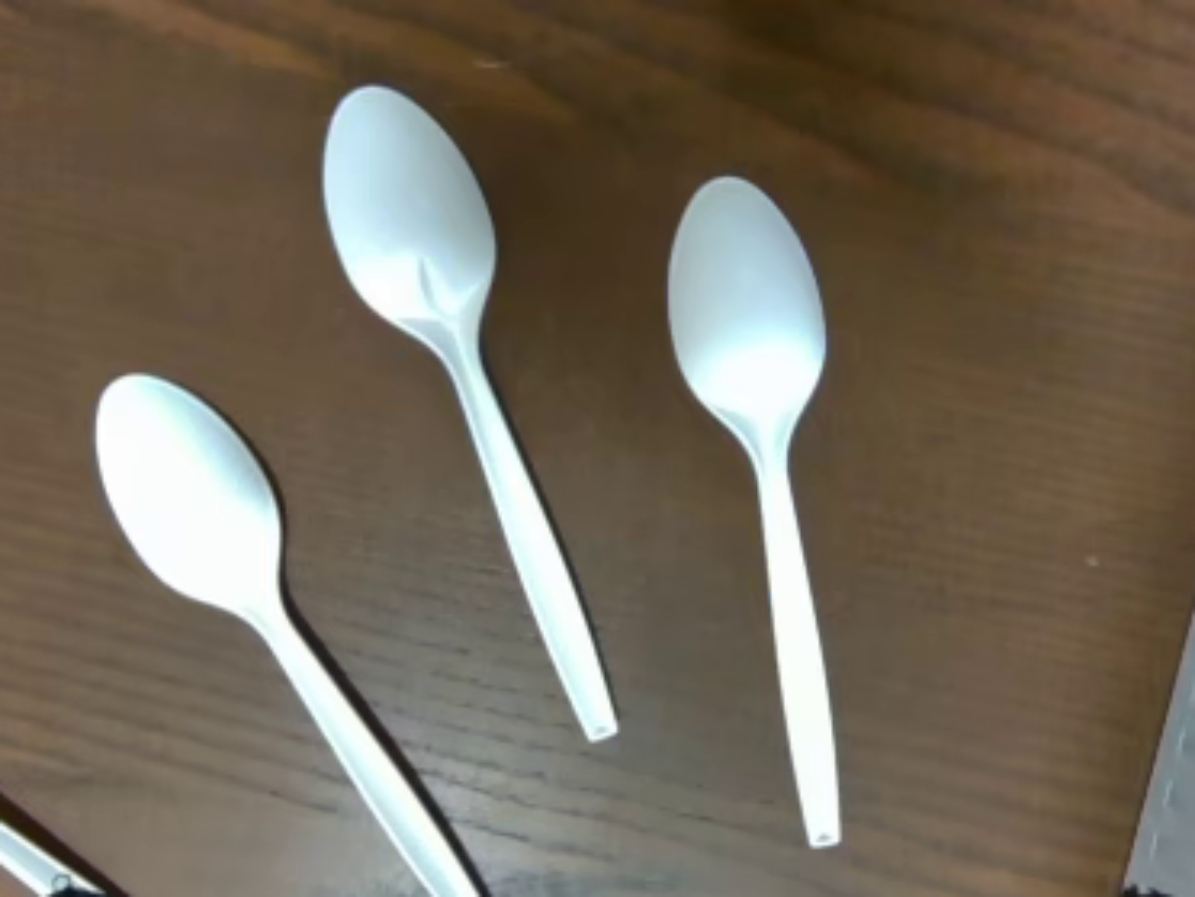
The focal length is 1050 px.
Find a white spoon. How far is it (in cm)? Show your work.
Position in the image: (740, 278)
Edge pixels: (722, 178), (833, 844)
Size in pixels = sqrt((833 - 722)**2 + (844 - 178)**2) = 675 px
Physical size ~ 17.0 cm
Distance from the camera = focal length * physical size / size in pixels = 1050 * 17.0 / 675 = 26.4 cm
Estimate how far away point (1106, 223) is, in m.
0.26
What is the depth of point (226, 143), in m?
0.25
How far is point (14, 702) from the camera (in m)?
0.27
